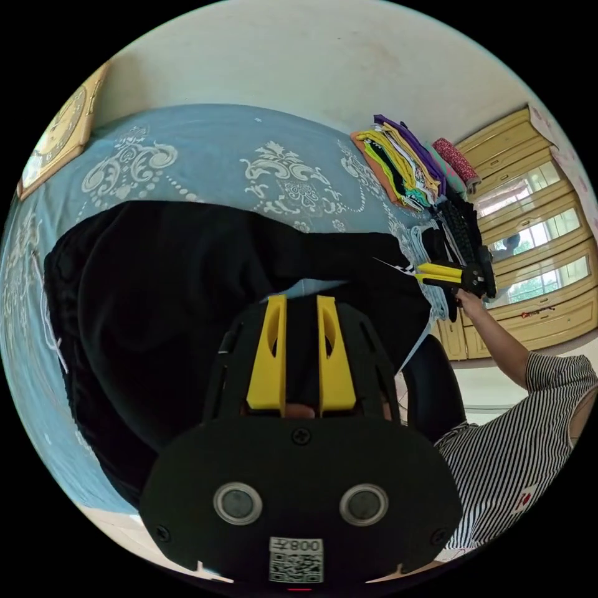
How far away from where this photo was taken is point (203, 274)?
22.6 cm

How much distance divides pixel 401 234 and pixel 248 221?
1.803 ft

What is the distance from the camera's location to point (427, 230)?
543 millimetres

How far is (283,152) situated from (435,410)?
0.865 meters

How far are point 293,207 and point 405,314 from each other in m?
0.382

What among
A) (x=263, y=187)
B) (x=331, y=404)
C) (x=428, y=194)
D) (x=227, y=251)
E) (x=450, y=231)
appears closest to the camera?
(x=331, y=404)

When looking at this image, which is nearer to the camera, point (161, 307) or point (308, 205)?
point (161, 307)

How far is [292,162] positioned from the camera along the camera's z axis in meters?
0.374

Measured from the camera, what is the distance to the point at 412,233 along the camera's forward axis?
546 millimetres

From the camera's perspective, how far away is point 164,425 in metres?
0.147

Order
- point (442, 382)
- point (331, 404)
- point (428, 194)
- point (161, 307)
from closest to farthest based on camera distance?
point (331, 404) → point (161, 307) → point (442, 382) → point (428, 194)

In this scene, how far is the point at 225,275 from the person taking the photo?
0.789 feet

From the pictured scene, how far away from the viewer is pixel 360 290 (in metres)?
0.373

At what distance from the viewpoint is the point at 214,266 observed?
9.27 inches

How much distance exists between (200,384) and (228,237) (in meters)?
0.216

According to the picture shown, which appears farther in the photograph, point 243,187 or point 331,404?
point 243,187

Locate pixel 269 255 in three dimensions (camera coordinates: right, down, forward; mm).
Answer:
(-53, -80, 282)

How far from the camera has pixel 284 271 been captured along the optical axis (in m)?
0.289

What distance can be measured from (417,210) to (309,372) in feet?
3.102

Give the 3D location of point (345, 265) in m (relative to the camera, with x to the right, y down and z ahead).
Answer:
(0.092, -0.081, 0.355)

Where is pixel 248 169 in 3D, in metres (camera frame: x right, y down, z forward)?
(-0.116, -0.297, 0.309)

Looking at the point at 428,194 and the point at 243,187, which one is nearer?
the point at 243,187

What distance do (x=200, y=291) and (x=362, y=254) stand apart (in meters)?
0.348
